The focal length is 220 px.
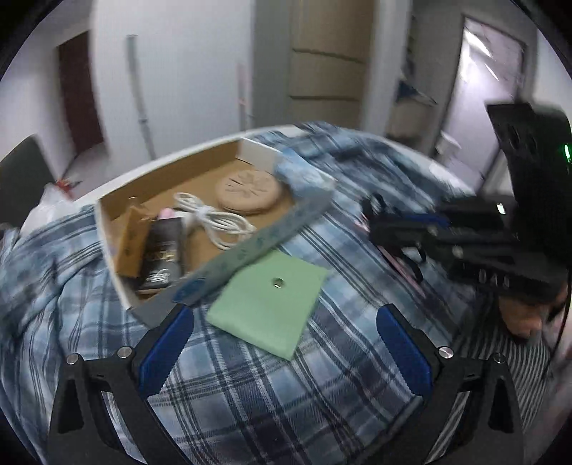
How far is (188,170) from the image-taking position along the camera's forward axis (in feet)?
0.934

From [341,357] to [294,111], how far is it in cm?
108.0

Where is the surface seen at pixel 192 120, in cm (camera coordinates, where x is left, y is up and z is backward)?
(57.1, 73.6, -110.5)

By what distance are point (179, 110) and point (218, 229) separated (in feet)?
4.073

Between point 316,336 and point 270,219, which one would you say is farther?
point 270,219

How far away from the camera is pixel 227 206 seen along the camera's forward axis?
243 millimetres

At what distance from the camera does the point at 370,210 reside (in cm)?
16.3

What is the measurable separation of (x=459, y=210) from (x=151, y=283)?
0.823 feet

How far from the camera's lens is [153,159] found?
3.651ft

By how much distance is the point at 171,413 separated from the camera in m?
0.106

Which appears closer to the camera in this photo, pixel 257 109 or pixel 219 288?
pixel 219 288

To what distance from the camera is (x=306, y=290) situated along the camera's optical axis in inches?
7.13

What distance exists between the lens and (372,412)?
11.6 cm

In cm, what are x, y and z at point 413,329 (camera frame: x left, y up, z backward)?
(-5.7, -3.9, -8.0)

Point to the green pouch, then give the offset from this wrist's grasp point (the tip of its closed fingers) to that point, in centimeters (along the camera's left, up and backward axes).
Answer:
(268, 297), offset (1.3, -0.9, -4.0)

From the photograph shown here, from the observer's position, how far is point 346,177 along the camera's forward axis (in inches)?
12.58

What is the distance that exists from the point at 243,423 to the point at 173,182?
29.7 centimetres
